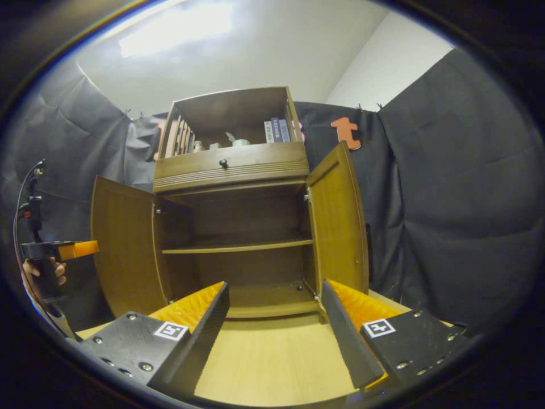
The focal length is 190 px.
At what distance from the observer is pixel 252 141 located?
3.068ft

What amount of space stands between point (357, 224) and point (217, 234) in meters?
0.70

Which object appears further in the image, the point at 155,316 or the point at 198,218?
the point at 198,218

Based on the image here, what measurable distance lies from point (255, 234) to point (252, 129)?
0.66 m

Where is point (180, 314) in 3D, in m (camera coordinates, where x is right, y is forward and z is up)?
(-0.060, 0.085, -0.080)

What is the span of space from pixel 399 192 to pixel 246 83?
2.21 m

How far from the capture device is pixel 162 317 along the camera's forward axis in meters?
0.08

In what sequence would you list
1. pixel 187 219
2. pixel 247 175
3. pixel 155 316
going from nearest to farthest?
1. pixel 155 316
2. pixel 247 175
3. pixel 187 219

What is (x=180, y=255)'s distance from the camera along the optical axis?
648 mm

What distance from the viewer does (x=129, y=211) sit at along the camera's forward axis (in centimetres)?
39.4

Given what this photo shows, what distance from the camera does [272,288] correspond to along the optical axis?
2.592ft

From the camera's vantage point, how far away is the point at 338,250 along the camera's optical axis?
1.199ft

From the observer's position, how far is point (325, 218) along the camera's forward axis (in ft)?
1.44

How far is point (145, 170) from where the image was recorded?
0.84m

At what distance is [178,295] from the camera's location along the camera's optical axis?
0.54 meters

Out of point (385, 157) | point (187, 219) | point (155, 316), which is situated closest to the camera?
point (155, 316)

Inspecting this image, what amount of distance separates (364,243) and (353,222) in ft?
0.16

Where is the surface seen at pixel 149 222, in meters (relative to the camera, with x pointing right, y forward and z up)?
(-0.390, 0.477, -0.063)

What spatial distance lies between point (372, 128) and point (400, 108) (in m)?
0.30

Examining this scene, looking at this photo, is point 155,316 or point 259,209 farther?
point 259,209

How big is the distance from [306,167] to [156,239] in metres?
0.55

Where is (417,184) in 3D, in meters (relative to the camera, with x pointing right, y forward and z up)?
(0.852, 0.811, 0.142)

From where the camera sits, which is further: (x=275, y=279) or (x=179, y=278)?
(x=275, y=279)
